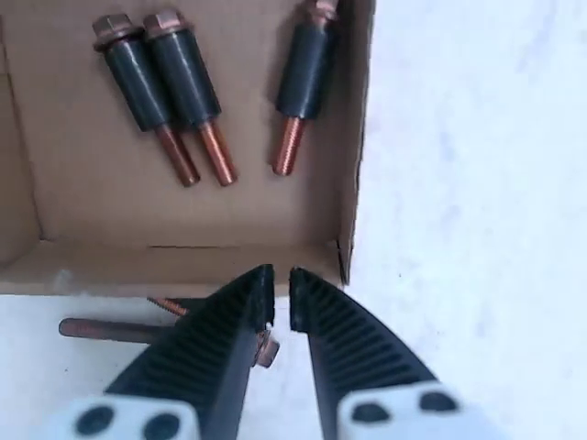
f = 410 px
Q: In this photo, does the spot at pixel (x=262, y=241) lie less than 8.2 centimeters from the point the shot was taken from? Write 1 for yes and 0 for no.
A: 0
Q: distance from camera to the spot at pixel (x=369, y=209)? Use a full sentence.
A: Along the camera's viewing axis, the spot at pixel (x=369, y=209) is 19.5 centimeters out.
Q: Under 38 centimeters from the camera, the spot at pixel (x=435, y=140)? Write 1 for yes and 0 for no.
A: 1
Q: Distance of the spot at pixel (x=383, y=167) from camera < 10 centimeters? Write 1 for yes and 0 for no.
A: 0
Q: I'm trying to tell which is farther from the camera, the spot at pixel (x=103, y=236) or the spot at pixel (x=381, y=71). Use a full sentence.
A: Checking the spot at pixel (x=103, y=236) against the spot at pixel (x=381, y=71), the farther from the camera turns out to be the spot at pixel (x=103, y=236).
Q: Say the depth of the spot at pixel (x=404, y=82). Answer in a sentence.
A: The distance between the camera and the spot at pixel (x=404, y=82) comes out to 17.6 centimeters.
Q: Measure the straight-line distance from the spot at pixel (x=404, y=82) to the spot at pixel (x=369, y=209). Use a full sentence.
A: Between the spot at pixel (x=404, y=82) and the spot at pixel (x=369, y=209), the distance is 5.8 centimeters.
